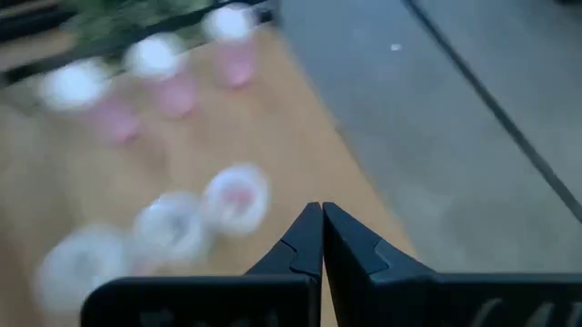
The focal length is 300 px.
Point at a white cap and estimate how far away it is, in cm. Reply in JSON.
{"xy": [155, 55], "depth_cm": 17.0}
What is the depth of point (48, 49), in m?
0.38
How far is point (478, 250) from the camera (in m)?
1.20
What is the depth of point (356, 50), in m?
1.44
